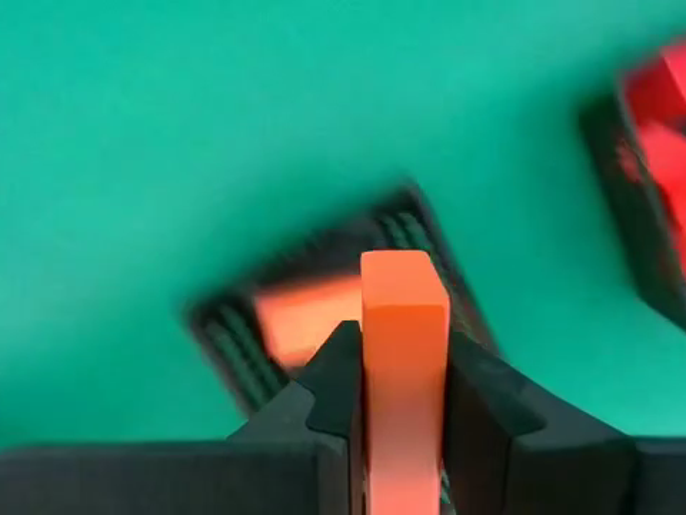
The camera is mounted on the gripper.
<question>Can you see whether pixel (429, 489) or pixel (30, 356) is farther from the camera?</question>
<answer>pixel (30, 356)</answer>
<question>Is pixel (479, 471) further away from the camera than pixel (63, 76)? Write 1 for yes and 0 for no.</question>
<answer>0</answer>
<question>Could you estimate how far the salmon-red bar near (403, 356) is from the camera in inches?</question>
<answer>3.1</answer>
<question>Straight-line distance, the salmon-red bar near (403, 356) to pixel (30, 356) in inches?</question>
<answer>10.4</answer>
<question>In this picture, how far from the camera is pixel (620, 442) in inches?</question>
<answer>1.4</answer>
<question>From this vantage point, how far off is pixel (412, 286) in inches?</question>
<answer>3.4</answer>
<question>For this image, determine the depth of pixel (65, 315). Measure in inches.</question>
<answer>10.3</answer>
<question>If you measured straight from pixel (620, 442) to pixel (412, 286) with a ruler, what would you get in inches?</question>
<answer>2.1</answer>
